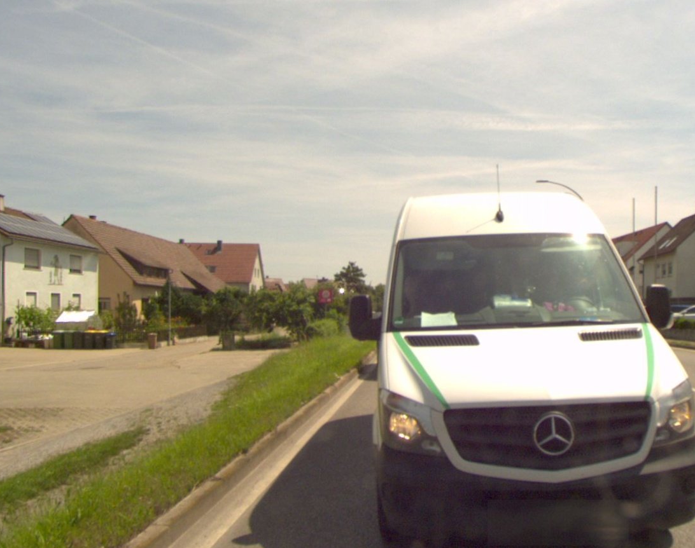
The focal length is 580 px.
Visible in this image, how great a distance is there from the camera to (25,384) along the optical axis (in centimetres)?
1904

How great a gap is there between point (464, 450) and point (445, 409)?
28 centimetres

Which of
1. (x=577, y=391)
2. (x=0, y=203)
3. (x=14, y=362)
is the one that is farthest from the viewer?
(x=0, y=203)

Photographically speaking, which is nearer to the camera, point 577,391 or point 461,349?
point 577,391

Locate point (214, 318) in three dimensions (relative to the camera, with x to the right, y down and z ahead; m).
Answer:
(-10.81, 4.03, 52.15)

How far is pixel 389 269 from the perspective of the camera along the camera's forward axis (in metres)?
5.09

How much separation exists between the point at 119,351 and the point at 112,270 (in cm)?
2033

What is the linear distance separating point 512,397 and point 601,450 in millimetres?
529

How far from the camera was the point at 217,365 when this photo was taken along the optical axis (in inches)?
932

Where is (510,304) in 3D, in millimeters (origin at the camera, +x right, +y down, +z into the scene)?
(1514, 276, 5076)

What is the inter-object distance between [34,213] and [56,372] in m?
28.2

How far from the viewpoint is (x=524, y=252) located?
13.9 feet

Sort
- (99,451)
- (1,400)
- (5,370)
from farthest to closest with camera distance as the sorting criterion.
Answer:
(5,370) > (1,400) > (99,451)

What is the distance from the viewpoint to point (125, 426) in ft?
36.7

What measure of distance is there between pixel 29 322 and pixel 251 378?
25.6 metres

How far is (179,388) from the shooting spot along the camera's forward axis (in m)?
16.7

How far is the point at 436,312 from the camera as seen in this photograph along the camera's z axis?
5.10m

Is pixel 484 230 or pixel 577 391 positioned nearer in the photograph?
pixel 577 391

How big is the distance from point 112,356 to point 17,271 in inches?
461

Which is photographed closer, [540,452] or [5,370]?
[540,452]

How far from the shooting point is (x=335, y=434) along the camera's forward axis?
25.0 ft

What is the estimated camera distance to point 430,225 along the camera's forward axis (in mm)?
4646

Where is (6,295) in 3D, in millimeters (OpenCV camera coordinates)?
(-19552, 1491, 37936)
